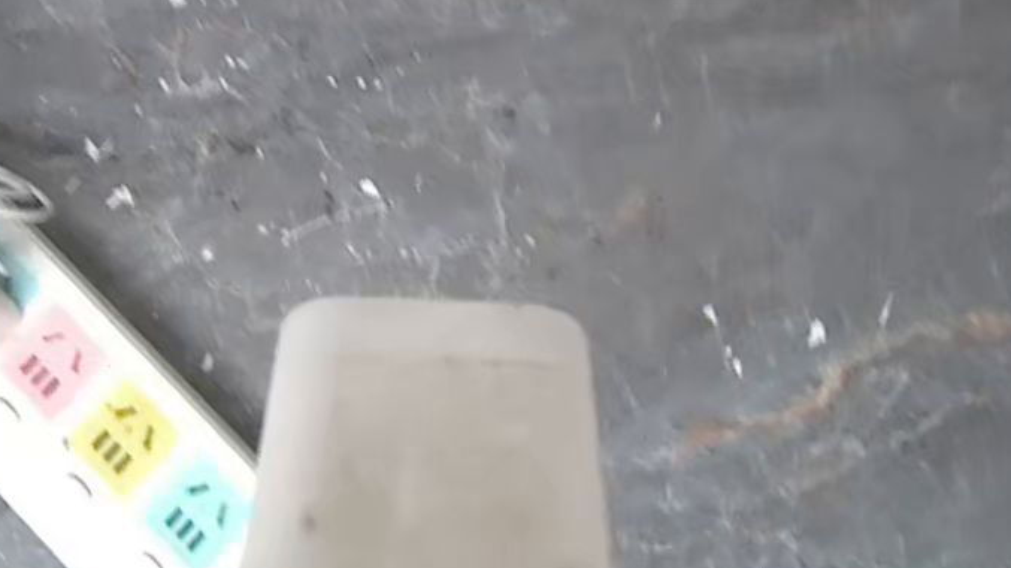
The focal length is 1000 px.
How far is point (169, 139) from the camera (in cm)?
45.1
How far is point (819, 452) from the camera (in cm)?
44.0
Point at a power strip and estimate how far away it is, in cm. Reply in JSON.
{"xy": [38, 381], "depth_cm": 40.5}
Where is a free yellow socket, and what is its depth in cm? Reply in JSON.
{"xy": [127, 431], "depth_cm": 40.2}
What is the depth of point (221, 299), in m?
0.442
